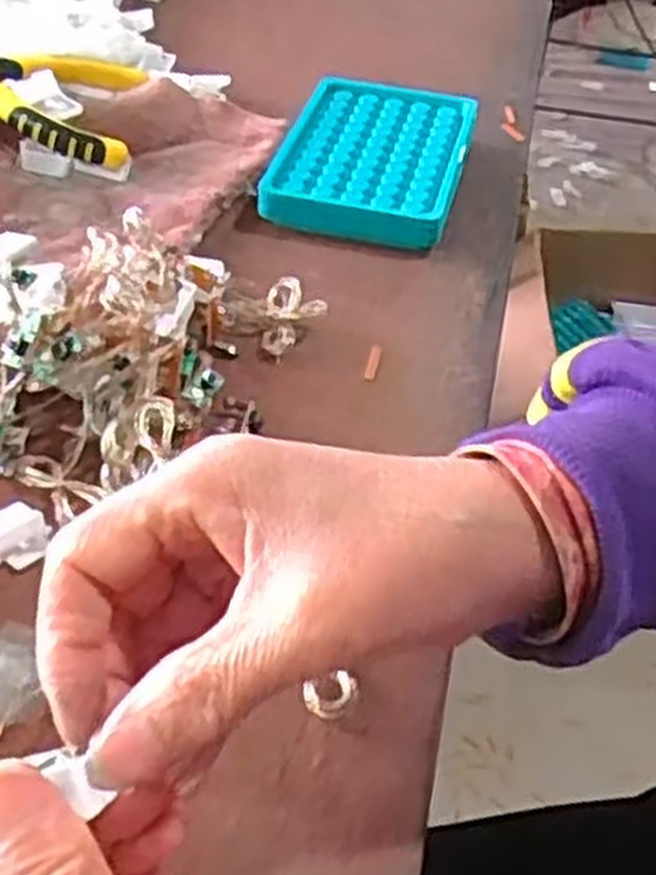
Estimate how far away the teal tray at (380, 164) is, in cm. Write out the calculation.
Opposite edges: (274, 151), (458, 186)
Real size: about 10.4 cm
Size in the image = sqrt((458 - 274)^2 + (186 - 151)^2) = 187 px
Focal length: about 1010 px
Depth = focal length * real size / size in the image = 1010 * 10.4 / 187 = 56.2 cm
